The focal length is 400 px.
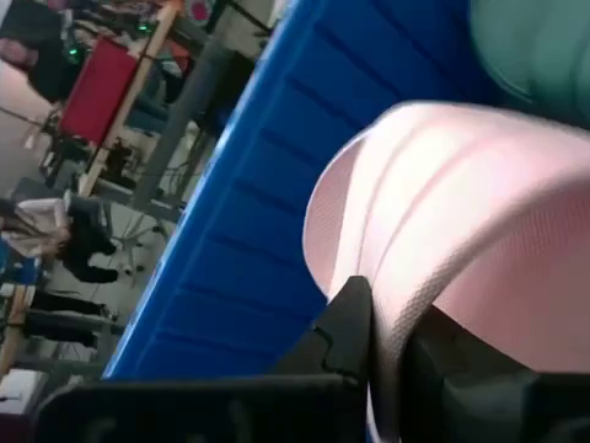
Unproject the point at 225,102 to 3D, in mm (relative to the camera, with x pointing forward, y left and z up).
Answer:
(2332, 388, 677)

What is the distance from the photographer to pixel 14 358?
255.3cm

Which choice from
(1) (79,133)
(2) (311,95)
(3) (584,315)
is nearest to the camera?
(3) (584,315)

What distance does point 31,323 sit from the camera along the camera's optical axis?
9.581ft

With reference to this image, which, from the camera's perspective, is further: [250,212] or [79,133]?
[79,133]

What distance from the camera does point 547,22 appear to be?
0.610 ft

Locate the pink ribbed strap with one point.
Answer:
(530, 234)

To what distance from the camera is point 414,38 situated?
0.23 m

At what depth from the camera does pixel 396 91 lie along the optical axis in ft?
0.79

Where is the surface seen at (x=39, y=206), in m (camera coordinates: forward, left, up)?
(3.126, 1.867, 0.112)

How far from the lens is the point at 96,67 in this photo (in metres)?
2.15

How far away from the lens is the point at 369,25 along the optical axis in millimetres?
221

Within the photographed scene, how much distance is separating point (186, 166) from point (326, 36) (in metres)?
2.73

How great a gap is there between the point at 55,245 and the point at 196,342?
3.45 m

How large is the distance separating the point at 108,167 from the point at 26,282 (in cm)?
127.7

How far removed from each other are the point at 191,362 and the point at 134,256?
3614mm

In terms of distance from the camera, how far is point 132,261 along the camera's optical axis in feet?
11.81

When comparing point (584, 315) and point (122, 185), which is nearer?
point (584, 315)
